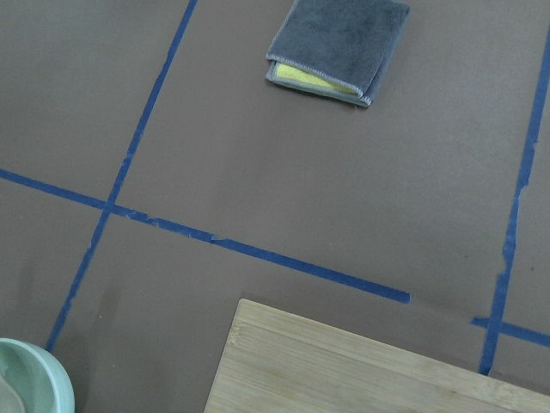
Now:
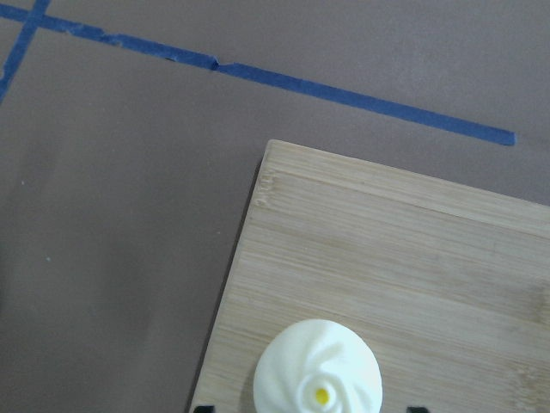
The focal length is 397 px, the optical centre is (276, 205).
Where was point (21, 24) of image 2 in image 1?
[101, 211]
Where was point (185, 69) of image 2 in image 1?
[195, 243]
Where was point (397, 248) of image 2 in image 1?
[313, 378]
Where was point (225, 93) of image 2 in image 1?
[218, 260]
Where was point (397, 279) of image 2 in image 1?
[311, 399]
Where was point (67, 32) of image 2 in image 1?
[127, 216]
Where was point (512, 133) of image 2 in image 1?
[408, 294]
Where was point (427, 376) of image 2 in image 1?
out of view
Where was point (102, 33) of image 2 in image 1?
[147, 217]
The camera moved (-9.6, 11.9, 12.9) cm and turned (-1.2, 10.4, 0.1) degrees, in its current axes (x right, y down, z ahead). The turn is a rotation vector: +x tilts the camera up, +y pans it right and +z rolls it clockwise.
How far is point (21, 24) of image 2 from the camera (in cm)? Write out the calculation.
Match in image 1: (101, 211)
Lens distortion: small
Without the rotation = (101, 211) rotated by (1.2, -10.4, -0.1) degrees = (6, 203)
Parallax in y = 203 - 24 = 179 px
Pixels from centre = 203 - 205 = -2 px
Depth = (focal length * move down - pixels from centre * move ahead) / parallax = (397 * 11.9 - (-2) * 12.9) / 179 = (4724.3 - (-25.8)) / 179 = 4750.1 / 179 = 26.5 cm
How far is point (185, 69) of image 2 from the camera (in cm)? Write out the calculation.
Match in image 1: (195, 243)
Lens distortion: small
Without the rotation = (195, 243) rotated by (1.2, -10.4, -0.1) degrees = (116, 237)
Parallax in y = 237 - 69 = 168 px
Pixels from centre = 237 - 205 = 32 px
Depth = (focal length * move down - pixels from centre * move ahead) / parallax = (397 * 11.9 - 32 * 12.9) / 168 = (4724.3 - 412.8) / 168 = 4311.5 / 168 = 25.7 cm
